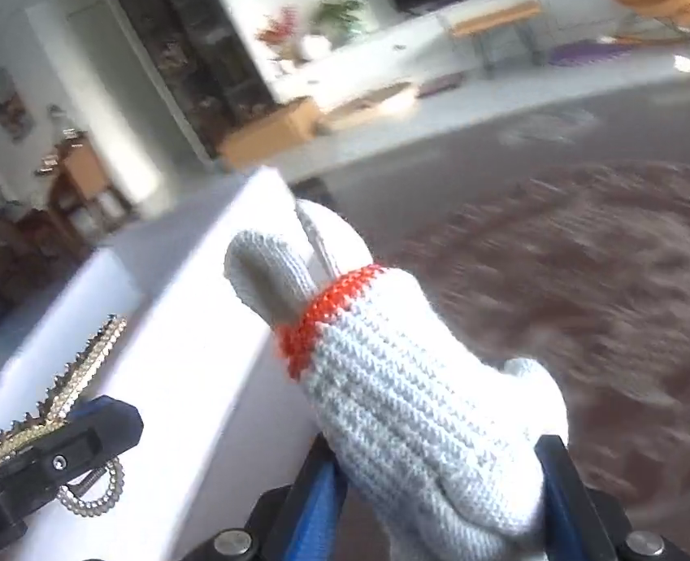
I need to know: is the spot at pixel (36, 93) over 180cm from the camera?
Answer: Yes
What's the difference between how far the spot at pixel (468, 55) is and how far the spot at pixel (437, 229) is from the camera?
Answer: 212.2cm
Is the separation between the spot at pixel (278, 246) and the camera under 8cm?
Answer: No
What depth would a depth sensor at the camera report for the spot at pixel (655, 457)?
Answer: 20.4cm
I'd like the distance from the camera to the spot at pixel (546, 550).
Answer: 8.8cm
